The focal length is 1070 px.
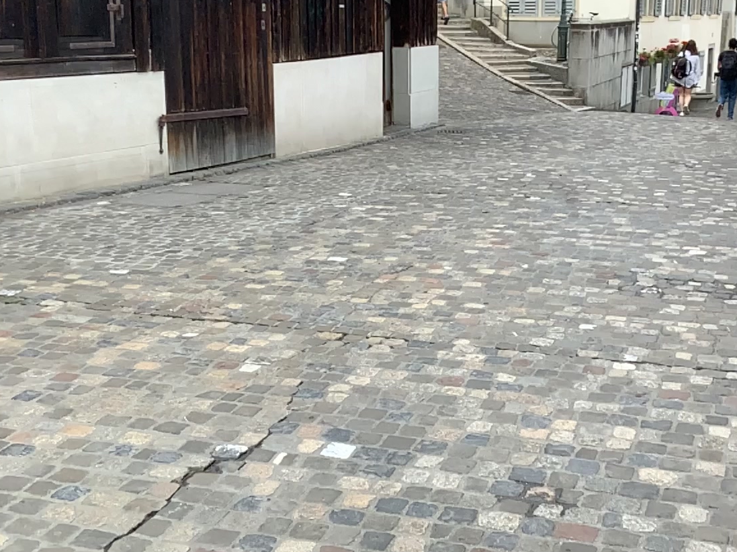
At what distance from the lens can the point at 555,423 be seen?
3485 mm

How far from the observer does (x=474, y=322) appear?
15.1ft

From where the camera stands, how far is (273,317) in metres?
4.75

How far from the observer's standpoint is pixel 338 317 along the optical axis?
4.72 meters

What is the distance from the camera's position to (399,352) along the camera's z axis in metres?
4.22

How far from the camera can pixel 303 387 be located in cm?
387

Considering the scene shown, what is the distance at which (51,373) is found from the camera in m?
4.09

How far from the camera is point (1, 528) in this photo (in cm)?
289

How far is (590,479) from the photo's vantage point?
3.08m
